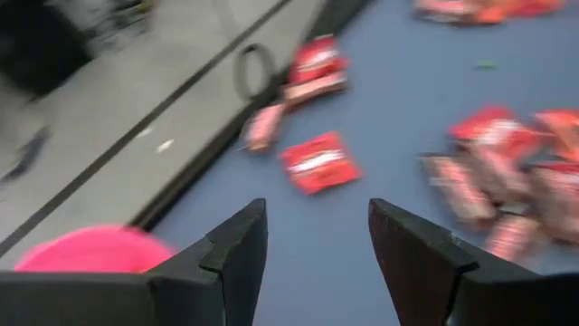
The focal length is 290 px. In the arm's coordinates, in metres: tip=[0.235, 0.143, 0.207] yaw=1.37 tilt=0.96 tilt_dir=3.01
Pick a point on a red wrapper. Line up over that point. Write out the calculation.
Red wrapper: at (320, 167)
Where the gripper would land: (324, 309)
Gap right in the picture ≈ 0.005 m
Gap up in the picture ≈ 0.151 m
Picture right, in the arm's axes = (cos(yaw), sin(yaw)) = (cos(1.37), sin(1.37)) = (0.199, 0.980)
Picture up, in the arm's axes = (-sin(yaw), cos(yaw)) = (-0.980, 0.199)
Move = gap right × picture right + gap up × picture up = 0.005 × (0.199, 0.980) + 0.151 × (-0.980, 0.199) = (-0.147, 0.035) m
Target = tip + move = (0.235, 0.143) + (-0.147, 0.035) = (0.088, 0.178) m
Length of the move = √((-0.147)² + 0.035²) = 0.151 m
Lined up to begin with (within 0.02 m)? 0.151 ≥ 0.02, so no
